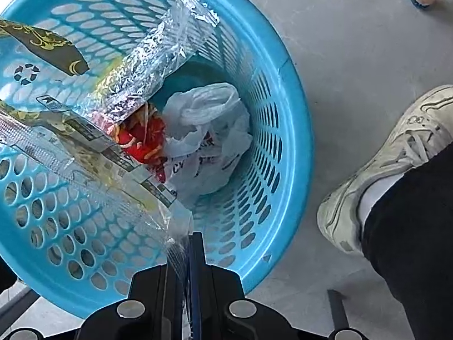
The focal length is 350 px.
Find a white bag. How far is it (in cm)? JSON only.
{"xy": [207, 120], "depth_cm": 35.9}
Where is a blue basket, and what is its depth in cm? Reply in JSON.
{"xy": [77, 256], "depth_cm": 29.2}
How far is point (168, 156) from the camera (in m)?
0.352
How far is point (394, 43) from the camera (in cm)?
37.8
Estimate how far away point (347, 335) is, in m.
0.065
